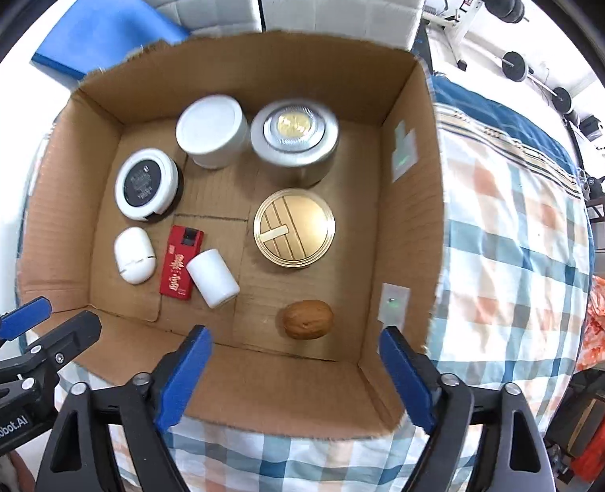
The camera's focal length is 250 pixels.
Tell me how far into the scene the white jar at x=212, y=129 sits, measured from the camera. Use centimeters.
19.2
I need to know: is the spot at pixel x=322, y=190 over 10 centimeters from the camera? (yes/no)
Yes
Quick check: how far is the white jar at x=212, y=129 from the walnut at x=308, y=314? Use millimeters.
179
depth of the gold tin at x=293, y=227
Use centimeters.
18.8
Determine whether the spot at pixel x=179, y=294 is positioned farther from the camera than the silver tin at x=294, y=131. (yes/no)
Yes
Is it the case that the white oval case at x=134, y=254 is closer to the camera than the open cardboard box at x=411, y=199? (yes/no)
No
